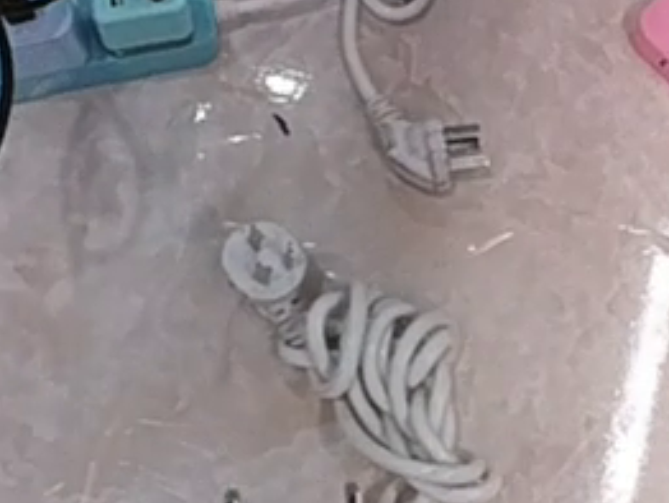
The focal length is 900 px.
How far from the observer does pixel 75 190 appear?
42.1cm

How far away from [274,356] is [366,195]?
0.088 m

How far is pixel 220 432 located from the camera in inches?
15.24

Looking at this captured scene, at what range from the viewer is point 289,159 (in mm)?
430

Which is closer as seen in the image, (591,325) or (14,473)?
(14,473)

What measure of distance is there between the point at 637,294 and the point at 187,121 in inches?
9.12

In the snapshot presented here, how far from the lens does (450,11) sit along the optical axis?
1.516ft

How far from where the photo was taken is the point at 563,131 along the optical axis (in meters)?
0.442

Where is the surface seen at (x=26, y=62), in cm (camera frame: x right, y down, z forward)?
(-13.7, -8.7, 38.5)

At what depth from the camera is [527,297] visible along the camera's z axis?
1.356ft

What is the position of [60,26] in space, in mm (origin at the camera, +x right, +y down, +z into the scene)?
(-115, -98, 367)

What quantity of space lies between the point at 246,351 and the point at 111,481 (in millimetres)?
84

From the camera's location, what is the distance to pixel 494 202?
428 mm

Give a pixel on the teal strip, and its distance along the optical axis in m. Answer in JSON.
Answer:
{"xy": [98, 31], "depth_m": 0.402}

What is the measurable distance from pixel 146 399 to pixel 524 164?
0.693 ft

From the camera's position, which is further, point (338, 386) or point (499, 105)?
point (499, 105)

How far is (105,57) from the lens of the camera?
1.344 feet

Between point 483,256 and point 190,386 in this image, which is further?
point 483,256
